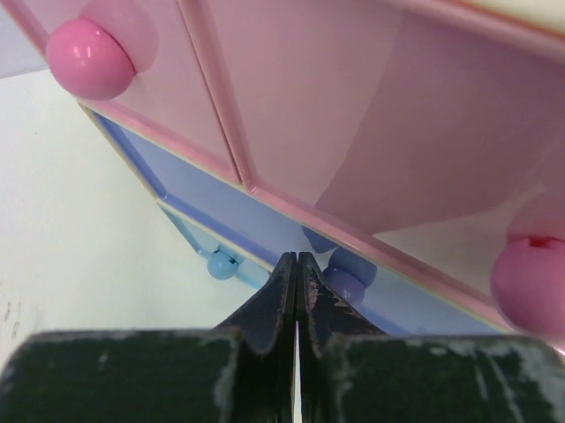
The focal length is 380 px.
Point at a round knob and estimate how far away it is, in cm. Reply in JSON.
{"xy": [90, 65], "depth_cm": 9.8}
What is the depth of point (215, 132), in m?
0.114
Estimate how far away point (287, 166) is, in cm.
10.9
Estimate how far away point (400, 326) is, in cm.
15.8
